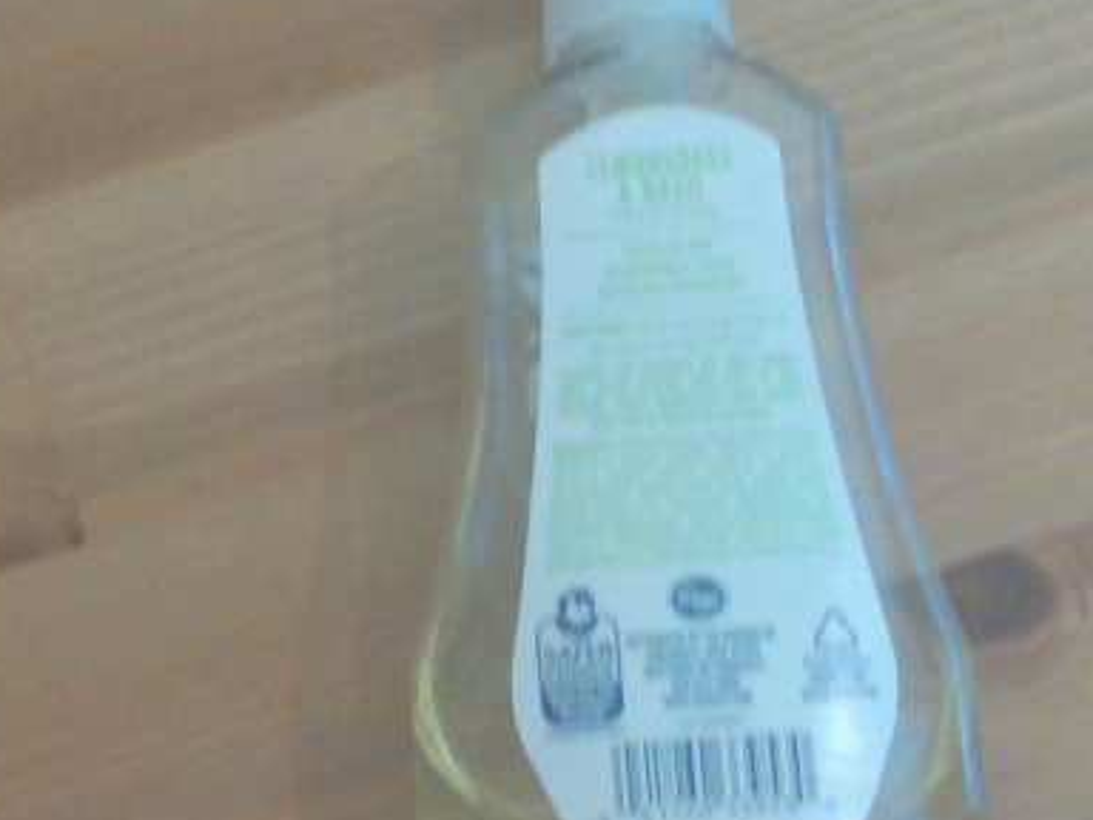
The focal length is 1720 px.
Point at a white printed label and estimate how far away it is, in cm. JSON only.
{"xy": [704, 664], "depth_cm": 20.5}
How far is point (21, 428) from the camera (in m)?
0.265
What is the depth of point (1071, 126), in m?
0.270
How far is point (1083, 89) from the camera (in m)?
0.272
